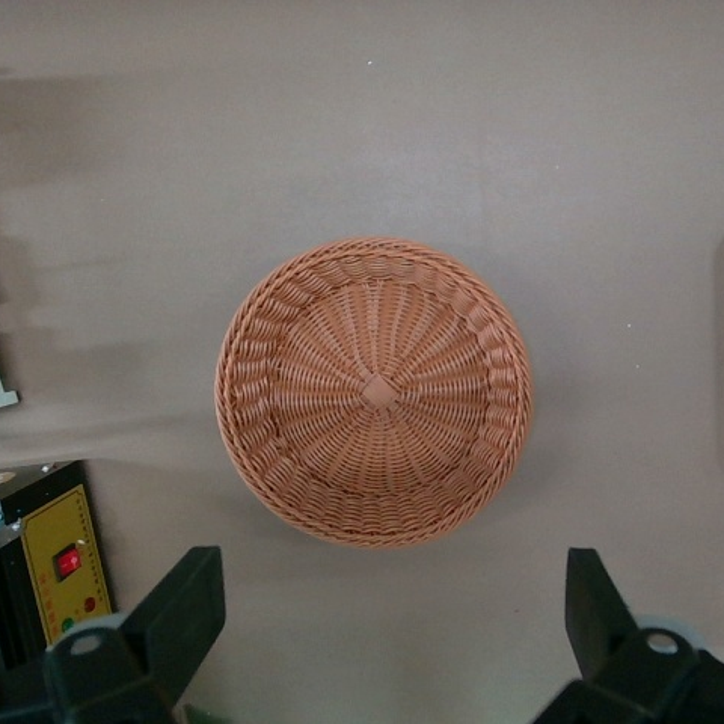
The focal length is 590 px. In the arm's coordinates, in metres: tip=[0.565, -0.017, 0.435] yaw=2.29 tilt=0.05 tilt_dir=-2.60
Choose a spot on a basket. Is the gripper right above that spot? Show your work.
Basket: pixel (373, 388)
Spot straight below the gripper: (425, 371)
Offset right in the image: about -0.051 m
Offset up in the image: about -0.016 m
Image right, in the arm's axes = (cos(yaw), sin(yaw)) = (cos(2.29), sin(2.29)) = (-0.659, 0.752)
Image up, in the arm's axes = (-sin(yaw), cos(yaw)) = (-0.752, -0.659)
Move = offset right * image right + offset up * image up = -0.051 * (-0.659, 0.752) + (-0.016) * (-0.752, -0.659) = (0.046, -0.028) m
Target = tip + move = (0.565, -0.017) + (0.046, -0.028) = (0.611, -0.045) m
Length of the move = sqrt(0.046^2 + (-0.028)^2) = 0.054 m
Lined up (within 0.02 m)? 0.054 >= 0.02, so no
